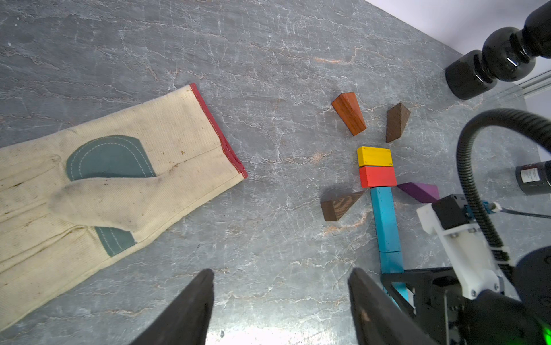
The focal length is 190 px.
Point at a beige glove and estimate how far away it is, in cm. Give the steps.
Position in the image: (119, 185)
Endpoints: (53, 133), (126, 255)
Apparent size = sqrt((126 - 53)^2 + (255 - 133)^2) = 142 px
Physical size ≈ 13.5 cm
Distance = focal length * physical size / apparent size = 190 * 13.5 / 142 = 18.1 cm
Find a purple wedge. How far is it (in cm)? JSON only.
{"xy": [419, 191], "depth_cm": 32.2}
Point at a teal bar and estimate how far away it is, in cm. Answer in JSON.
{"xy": [386, 220], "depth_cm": 29.3}
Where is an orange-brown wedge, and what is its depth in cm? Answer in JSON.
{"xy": [349, 113], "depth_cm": 30.9}
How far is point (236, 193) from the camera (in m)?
0.245
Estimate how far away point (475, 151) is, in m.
0.431
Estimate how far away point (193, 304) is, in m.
0.074
